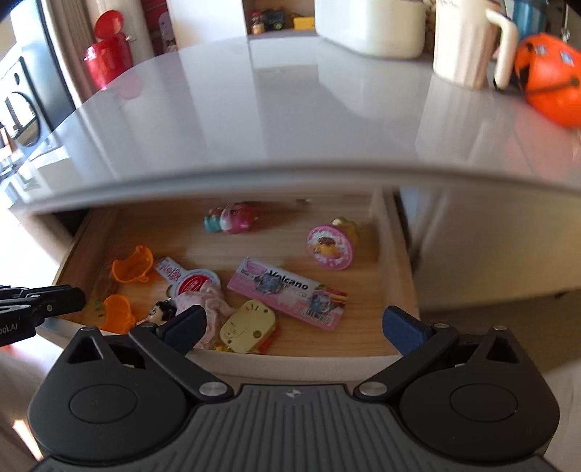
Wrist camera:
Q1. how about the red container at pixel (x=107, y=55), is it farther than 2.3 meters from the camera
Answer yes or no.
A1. no

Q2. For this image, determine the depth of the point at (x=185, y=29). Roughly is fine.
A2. 1.18 meters

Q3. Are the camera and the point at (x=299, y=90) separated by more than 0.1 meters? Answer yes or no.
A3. yes

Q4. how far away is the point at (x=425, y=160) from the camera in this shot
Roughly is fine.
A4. 0.18 meters

